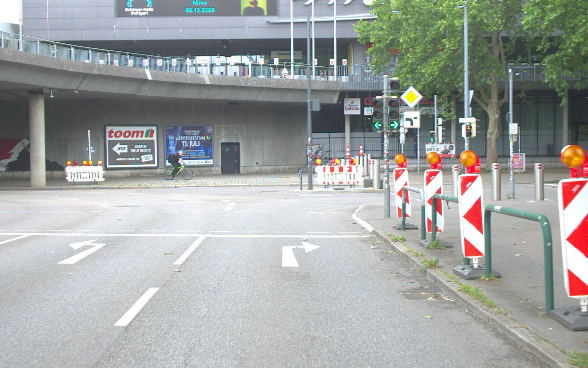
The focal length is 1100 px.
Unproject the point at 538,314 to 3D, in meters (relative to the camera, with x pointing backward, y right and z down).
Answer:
(-10.38, 2.31, 1.22)

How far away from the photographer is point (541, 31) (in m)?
63.8

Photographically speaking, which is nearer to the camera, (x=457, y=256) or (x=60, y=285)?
(x=60, y=285)

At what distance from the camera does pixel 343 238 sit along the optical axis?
863 inches

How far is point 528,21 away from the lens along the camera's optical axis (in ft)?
208

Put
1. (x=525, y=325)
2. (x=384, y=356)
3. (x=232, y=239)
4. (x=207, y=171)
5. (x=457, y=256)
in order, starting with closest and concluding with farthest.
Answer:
(x=384, y=356)
(x=525, y=325)
(x=457, y=256)
(x=232, y=239)
(x=207, y=171)

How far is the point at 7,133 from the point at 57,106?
8.95 meters

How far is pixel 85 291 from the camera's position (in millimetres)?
12696

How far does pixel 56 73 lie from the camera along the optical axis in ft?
186

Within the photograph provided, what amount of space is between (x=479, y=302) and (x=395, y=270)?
171 inches

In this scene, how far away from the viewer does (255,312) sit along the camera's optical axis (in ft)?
36.5

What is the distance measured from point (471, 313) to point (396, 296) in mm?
1782

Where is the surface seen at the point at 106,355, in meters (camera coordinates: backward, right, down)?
(-8.49, -1.45, 1.32)

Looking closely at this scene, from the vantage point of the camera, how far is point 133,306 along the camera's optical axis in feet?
37.9

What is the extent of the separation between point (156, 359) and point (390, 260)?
923cm

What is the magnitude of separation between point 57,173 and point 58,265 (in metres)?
53.9

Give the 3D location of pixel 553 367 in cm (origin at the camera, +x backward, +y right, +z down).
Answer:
(-821, 194, 136)

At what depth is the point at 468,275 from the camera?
13657 mm

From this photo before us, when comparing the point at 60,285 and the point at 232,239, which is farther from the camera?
the point at 232,239

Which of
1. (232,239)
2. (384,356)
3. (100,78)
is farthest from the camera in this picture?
(100,78)

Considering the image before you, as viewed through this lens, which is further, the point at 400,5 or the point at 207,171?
the point at 207,171

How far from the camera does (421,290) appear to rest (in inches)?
530

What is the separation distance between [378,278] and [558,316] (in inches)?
187
